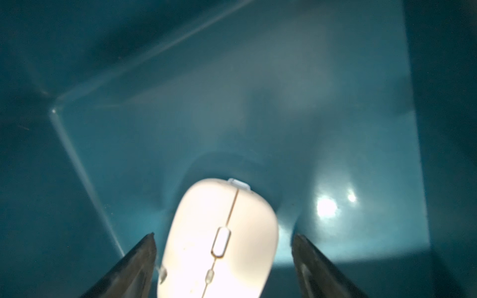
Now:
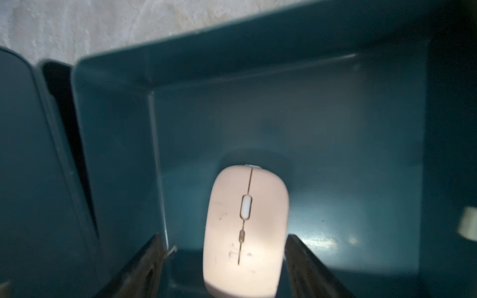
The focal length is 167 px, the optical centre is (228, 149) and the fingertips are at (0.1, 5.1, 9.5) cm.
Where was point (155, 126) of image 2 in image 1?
[75, 150]
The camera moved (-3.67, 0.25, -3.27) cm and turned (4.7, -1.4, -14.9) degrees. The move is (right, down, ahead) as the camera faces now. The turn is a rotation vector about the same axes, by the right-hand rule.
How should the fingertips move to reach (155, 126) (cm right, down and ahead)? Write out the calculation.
Same point in image 1: (75, 150)
Lens distortion: small
Without the rotation = (75, 150) rotated by (-4.7, 1.4, 14.9) degrees = (86, 126)
Shift in x = 86 - 155 = -69 px
Pixels from centre = 86 - 228 = -142 px
Depth = (focal length * move right - pixels from centre * move ahead) / shift = (167 * (-3.67) - (-142) * (-3.27)) / (-69) = (-612.89 - 464.34) / (-69) = -1077.23 / (-69) = 15.6 cm
Right of the camera: about -6.9 cm
Down from the camera: about -2.0 cm
Offset = (right, down, depth) - fingertips = (-6.9, -2.0, 15.6) - (0.1, 5.1, 9.5) = (-7.0, -7.1, 6.1) cm
If I closed now, would that point be between the fingertips? no
